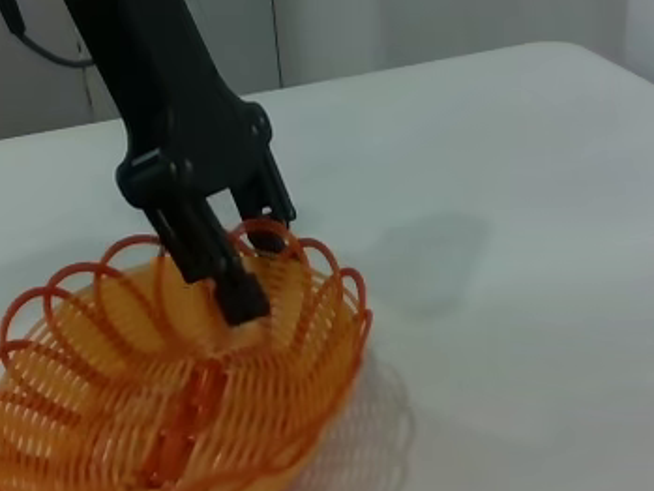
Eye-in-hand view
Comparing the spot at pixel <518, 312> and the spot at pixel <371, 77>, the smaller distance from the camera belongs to the spot at pixel <518, 312>.
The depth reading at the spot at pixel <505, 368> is 49.4 centimeters.
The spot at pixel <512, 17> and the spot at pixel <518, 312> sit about 62.6 centimeters from each other.
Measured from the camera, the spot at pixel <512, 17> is 110.3 centimeters away.
